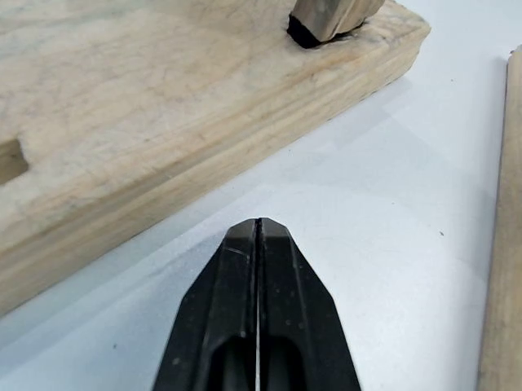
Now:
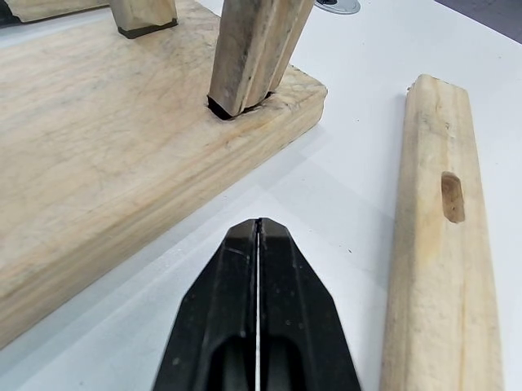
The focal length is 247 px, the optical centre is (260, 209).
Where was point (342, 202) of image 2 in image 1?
[435, 173]
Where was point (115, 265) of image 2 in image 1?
[167, 214]
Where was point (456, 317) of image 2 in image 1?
out of view
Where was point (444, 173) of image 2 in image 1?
out of view
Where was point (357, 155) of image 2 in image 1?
[452, 119]
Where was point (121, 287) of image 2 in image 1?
[173, 239]
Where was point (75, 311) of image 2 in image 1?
[120, 261]
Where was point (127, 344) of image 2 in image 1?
hidden
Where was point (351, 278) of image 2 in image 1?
[444, 265]
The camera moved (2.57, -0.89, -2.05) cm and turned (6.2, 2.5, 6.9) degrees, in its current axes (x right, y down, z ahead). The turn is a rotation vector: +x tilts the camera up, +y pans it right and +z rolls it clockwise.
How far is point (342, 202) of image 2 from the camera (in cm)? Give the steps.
Same point in image 1: (435, 173)
Lens distortion: small
Without the rotation = (435, 173) rotated by (-6.2, -2.5, -6.9) degrees = (413, 181)
Parallax in x = 413 - 342 = 71 px
Pixels from centre = 413 - 260 = 153 px
Depth = (focal length × move right - pixels from centre × move ahead) / parallax = (247 × 2.57 - 153 × (-2.05)) / 71 = (634.79 - (-313.65)) / 71 = 948.44 / 71 = 13.4 cm
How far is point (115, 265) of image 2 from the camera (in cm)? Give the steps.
Same point in image 1: (167, 214)
Lens distortion: small
Without the rotation = (167, 214) rotated by (-6.2, -2.5, -6.9) degrees = (156, 253)
Parallax in x = 156 - 115 = 41 px
Pixels from centre = 156 - 260 = -104 px
Depth = (focal length × move right - pixels from centre × move ahead) / parallax = (247 × 2.57 - (-104) × (-2.05)) / 41 = (634.79 - 213.2) / 41 = 421.59 / 41 = 10.3 cm
